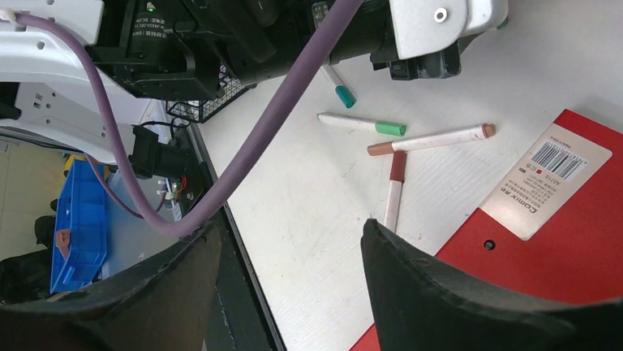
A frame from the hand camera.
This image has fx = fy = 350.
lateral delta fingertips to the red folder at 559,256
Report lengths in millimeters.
185 millimeters to the right.
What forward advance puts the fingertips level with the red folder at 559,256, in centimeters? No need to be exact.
3 centimeters.
